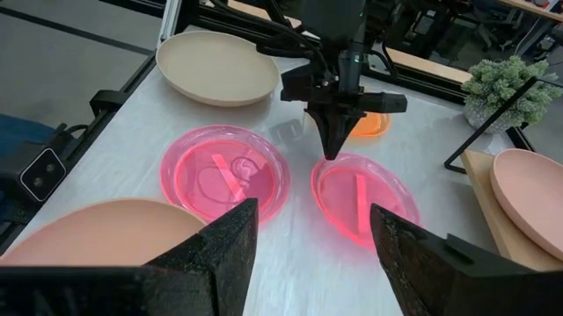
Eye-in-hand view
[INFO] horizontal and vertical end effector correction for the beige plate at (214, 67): 13 centimeters to the left; 3 centimeters up
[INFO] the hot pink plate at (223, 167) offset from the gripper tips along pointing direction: 24 centimeters
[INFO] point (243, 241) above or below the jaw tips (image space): below
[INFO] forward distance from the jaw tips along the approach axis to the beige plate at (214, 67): 42 centimeters
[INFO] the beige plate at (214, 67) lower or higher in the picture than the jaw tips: higher
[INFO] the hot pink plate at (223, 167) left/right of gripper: left
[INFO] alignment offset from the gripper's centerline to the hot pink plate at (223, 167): 9 centimeters to the left; 8 centimeters down
